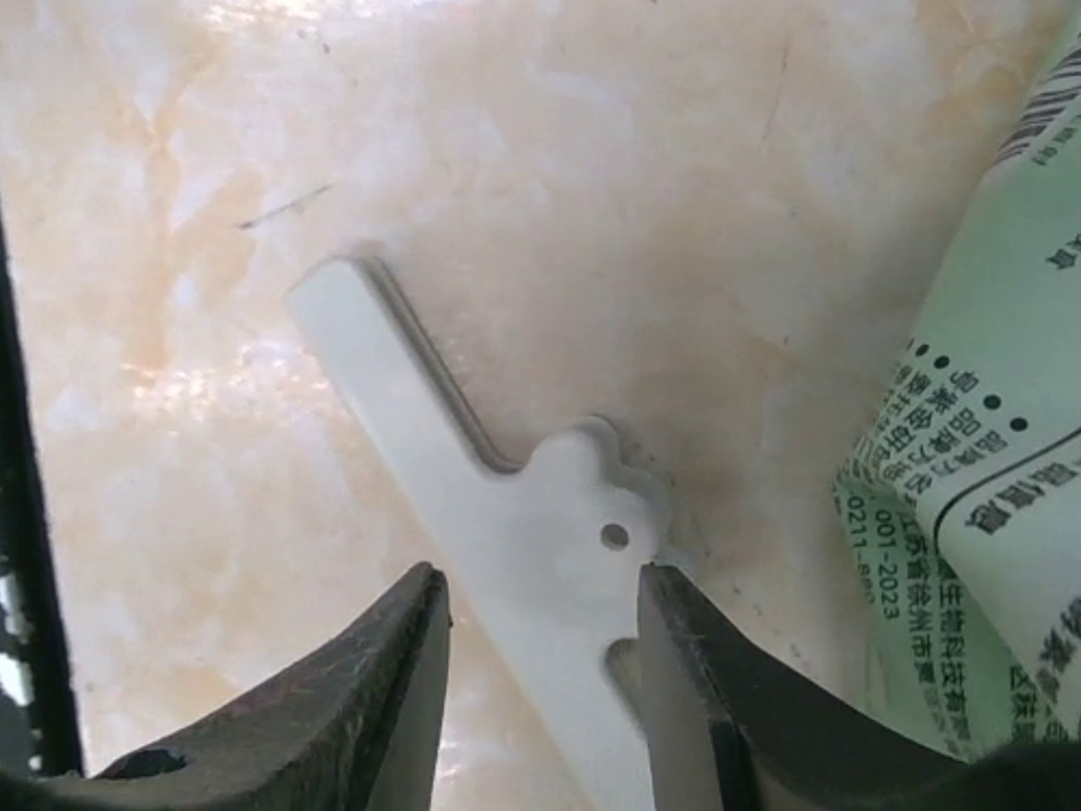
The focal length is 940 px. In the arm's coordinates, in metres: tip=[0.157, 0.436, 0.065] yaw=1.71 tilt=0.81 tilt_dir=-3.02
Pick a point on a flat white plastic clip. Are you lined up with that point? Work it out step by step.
Flat white plastic clip: pixel (521, 517)
Going straight down, the gripper lands at: (546, 546)
Offset right in the image: about -0.005 m
Offset up in the image: about 0.006 m
Image right, in the arm's axes = (cos(yaw), sin(yaw)) = (cos(1.71), sin(1.71)) = (-0.139, 0.990)
Image up, in the arm's axes = (-sin(yaw), cos(yaw)) = (-0.990, -0.139)
Move = offset right * image right + offset up * image up = -0.005 * (-0.139, 0.990) + 0.006 * (-0.990, -0.139) = (-0.005, -0.006) m
Target = tip + move = (0.157, 0.436) + (-0.005, -0.006) = (0.152, 0.430) m
Distance to move = sqrt((-0.005)^2 + (-0.006)^2) = 0.008 m
Lined up (within 0.02 m)? 0.008 < 0.02, so yes
